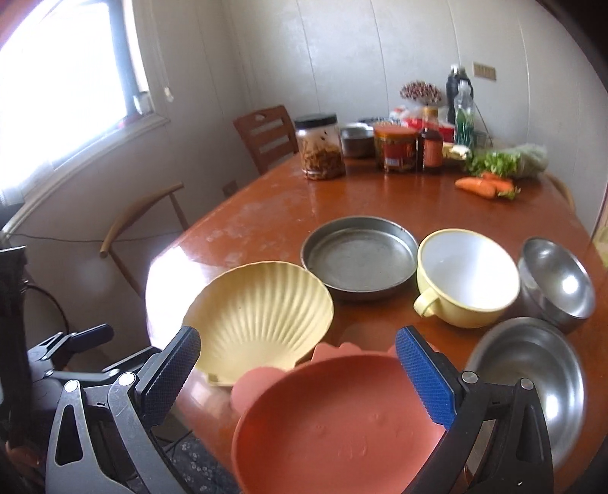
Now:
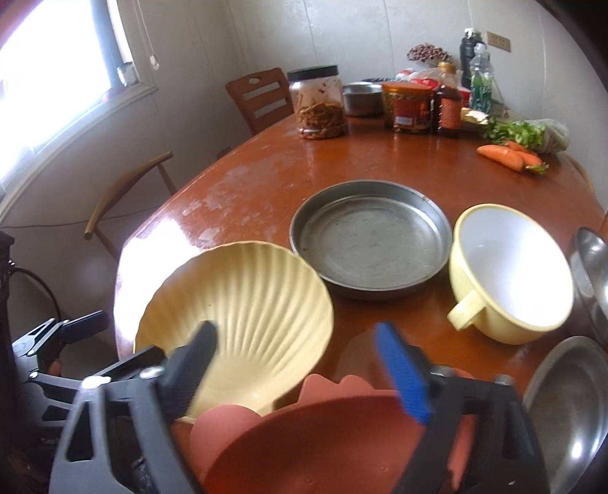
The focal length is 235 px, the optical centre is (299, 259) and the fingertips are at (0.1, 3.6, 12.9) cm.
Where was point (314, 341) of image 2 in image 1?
[320, 327]
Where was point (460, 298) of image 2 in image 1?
[422, 295]
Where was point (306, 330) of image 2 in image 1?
[315, 320]
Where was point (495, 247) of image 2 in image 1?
[455, 260]
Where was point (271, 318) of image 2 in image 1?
[288, 314]
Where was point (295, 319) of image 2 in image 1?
[307, 313]
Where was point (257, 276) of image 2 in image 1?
[277, 285]
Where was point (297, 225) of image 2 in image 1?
[306, 251]
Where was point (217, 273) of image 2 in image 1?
[246, 284]
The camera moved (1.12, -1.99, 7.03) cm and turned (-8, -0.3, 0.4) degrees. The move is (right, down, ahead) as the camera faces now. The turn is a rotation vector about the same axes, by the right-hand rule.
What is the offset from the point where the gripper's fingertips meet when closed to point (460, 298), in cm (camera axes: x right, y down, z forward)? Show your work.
Match in image 1: (422, 295)
Lens distortion: too large to triangulate
Depth by eye ≈ 12.3 cm
Right of the camera ≈ 10.3 cm
Down from the camera ≈ 2.4 cm
Offset = (right, down, depth) - fingertips = (10.3, 2.4, 12.3) - (0.1, 3.6, 12.9) = (10.2, -1.2, -0.6) cm
Between the fingers? no
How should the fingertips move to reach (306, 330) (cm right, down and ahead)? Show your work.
Match in image 1: (315, 320)
Lens distortion: small
With the camera's turn undone = (315, 320) rotated by (8, 0.3, -0.4) degrees = (316, 286)
Parallax in y = 286 - 330 = -44 px
Pixels from centre = 286 - 259 = 27 px
Depth = (focal length * move down - pixels from centre * move ahead) / parallax = (235 * (-1.99) - 27 * 7.03) / (-44) = (-467.65 - 189.81) / (-44) = -657.46 / (-44) = 14.9 cm
Right of the camera ≈ 0.5 cm
Down from the camera ≈ 4.7 cm
Offset = (right, down, depth) - fingertips = (0.5, 4.7, 14.9) - (0.1, 3.6, 12.9) = (0.4, 1.1, 2.0) cm
Between the fingers? no
